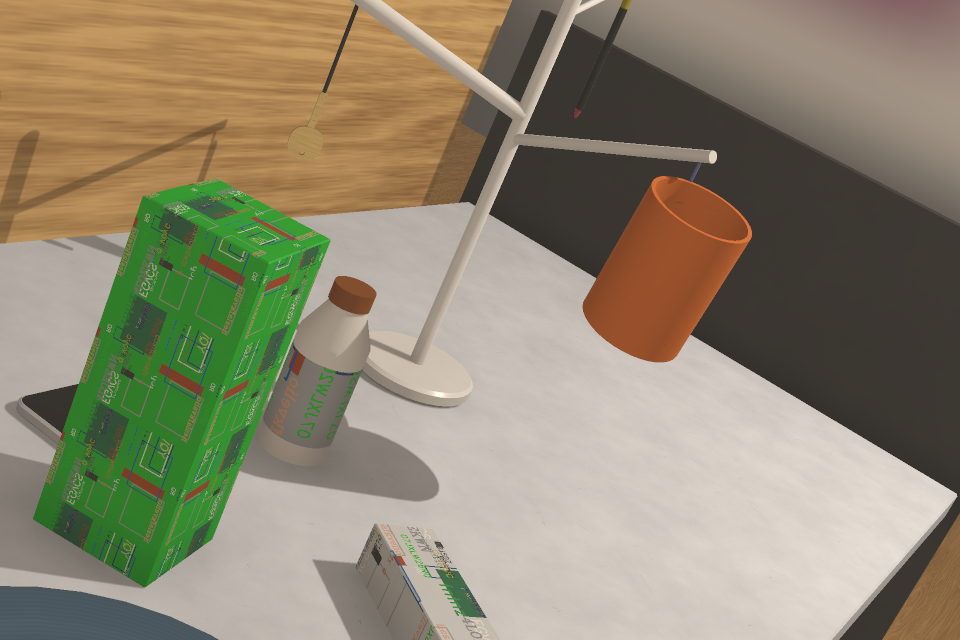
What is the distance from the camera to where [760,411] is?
145.1cm

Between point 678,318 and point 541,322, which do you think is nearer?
point 678,318

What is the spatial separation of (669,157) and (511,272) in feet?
1.862

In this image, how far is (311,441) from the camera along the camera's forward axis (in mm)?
956

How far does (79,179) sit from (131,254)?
52.7cm

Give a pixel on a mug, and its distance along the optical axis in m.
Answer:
[666, 269], 0.920 m

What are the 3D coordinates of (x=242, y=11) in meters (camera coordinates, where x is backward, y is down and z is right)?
(-1.280, -0.282, -0.217)

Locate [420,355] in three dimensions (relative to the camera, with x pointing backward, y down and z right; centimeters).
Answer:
(-116.2, 2.9, -4.9)

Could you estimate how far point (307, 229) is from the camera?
0.768m

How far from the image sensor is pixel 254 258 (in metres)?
0.704

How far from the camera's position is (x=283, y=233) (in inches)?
29.44

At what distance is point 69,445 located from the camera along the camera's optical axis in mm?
766

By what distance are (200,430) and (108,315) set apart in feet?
0.256

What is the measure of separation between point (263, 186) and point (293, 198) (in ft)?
0.207

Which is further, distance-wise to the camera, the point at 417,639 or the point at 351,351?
the point at 351,351

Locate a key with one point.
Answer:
[308,135]

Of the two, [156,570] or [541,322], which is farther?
[541,322]

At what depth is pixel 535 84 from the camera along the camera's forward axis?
107.9 cm

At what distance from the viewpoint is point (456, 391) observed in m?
1.147
